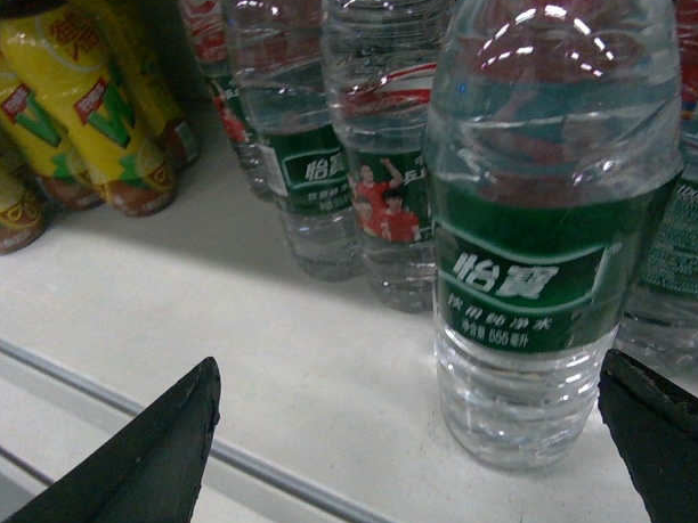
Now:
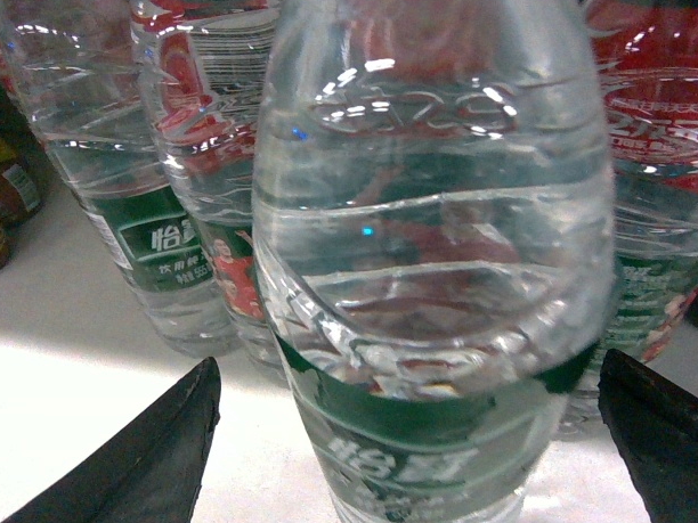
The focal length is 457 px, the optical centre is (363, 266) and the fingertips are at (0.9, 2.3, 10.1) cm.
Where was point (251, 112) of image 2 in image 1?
[405, 63]
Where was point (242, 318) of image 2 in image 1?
[370, 239]
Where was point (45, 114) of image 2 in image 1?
[243, 66]
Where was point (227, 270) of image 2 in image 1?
[366, 194]
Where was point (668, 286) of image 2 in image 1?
out of view
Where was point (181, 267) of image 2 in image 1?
[325, 196]
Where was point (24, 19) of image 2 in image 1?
out of view
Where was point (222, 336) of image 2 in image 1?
[346, 262]
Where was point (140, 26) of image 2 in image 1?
out of view
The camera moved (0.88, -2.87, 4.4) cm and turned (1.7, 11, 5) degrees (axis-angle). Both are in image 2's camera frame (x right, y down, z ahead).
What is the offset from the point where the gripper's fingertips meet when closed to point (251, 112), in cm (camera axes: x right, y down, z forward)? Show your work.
Match in image 1: (405, 63)
Lens distortion: small
With the camera's turn undone = (405, 63) rotated by (-1.7, -11, -5) degrees = (300, 79)
Disparity in x = 300 - 251 = 49 px
Pixels from centre = 300 - 363 = -63 px
Depth = (focal length * move right - pixels from centre * move ahead) / disparity = (457 * 0.88 - (-63) * 4.4) / 49 = (402.16 - (-277.2)) / 49 = 679.36 / 49 = 13.9 cm
Right of the camera = (x - centre x) * depth / focal length = (251 - 363) * 13.9 / 457 = -3.4 cm
Down from the camera = (y - centre y) * depth / focal length = (112 - 266) * 13.9 / 457 = -4.7 cm
Offset = (right, down, depth) - fingertips = (-3.4, -4.7, 13.9) - (0.9, 2.3, 10.1) = (-4.3, -7.0, 3.8) cm
Would closing now pinch that exact spot? no
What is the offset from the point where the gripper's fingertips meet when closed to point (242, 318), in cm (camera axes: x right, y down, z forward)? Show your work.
Match in image 1: (370, 239)
Lens distortion: small
With the camera's turn undone = (370, 239) rotated by (-1.7, -11, -5) degrees = (280, 256)
Disparity in y = 256 - 318 = -62 px
Pixels from centre = 256 - 266 = -10 px
Depth = (focal length * move down - pixels from centre * move ahead) / disparity = (457 * (-2.87) - (-10) * 4.4) / (-62) = (-1311.59 - (-44)) / (-62) = -1267.59 / (-62) = 20.4 cm
Right of the camera = (x - centre x) * depth / focal length = (242 - 363) * 20.4 / 457 = -5.4 cm
Down from the camera = (y - centre y) * depth / focal length = (318 - 266) * 20.4 / 457 = 2.3 cm
Offset = (right, down, depth) - fingertips = (-5.4, 2.3, 20.4) - (0.9, 2.3, 10.1) = (-6.3, 0.0, 10.3) cm
Would closing now pinch that exact spot? no
